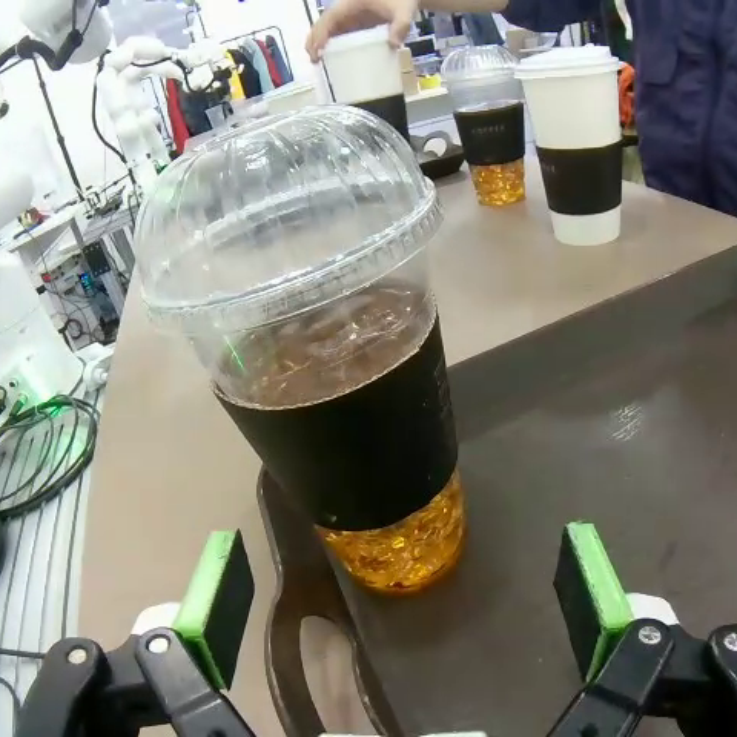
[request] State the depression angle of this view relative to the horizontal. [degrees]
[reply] 31
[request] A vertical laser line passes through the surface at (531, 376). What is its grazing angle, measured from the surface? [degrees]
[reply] 28
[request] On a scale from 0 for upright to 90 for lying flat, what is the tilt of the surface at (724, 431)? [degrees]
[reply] 89
